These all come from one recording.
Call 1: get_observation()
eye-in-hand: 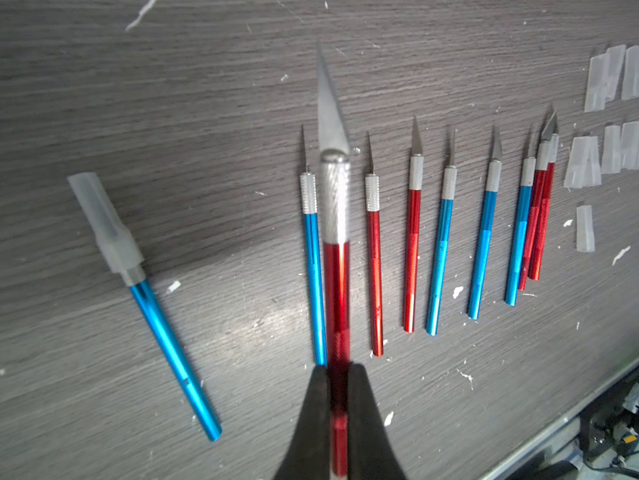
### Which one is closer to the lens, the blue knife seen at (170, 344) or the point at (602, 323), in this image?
Of the blue knife seen at (170, 344) and the point at (602, 323), the camera is closer to the blue knife seen at (170, 344).

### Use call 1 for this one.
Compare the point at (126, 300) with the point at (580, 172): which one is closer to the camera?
The point at (126, 300) and the point at (580, 172) differ in depth, and the closer of them is the point at (126, 300).

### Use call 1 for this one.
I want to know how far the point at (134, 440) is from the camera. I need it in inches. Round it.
The camera depth at the point at (134, 440) is 6 in.

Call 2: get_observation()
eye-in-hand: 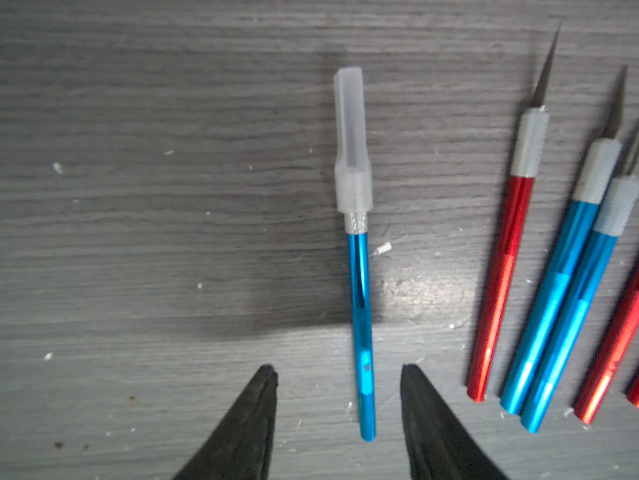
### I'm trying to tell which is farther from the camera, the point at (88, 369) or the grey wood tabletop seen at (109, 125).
Of the point at (88, 369) and the grey wood tabletop seen at (109, 125), the more distant from the viewpoint is the point at (88, 369).

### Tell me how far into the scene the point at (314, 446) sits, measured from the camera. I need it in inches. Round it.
The image puts the point at (314, 446) at a depth of 5 in.

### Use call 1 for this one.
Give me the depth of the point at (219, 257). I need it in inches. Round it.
The estimated depth of the point at (219, 257) from the camera is 6 in.

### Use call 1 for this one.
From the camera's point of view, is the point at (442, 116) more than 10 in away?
No.

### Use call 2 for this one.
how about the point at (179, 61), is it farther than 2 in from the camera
Yes.

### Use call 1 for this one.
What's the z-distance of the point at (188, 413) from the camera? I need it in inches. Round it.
In camera coordinates, the point at (188, 413) has a depth of 6 in.

